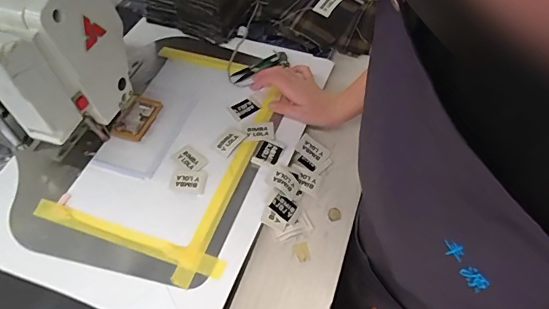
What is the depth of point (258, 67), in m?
0.71
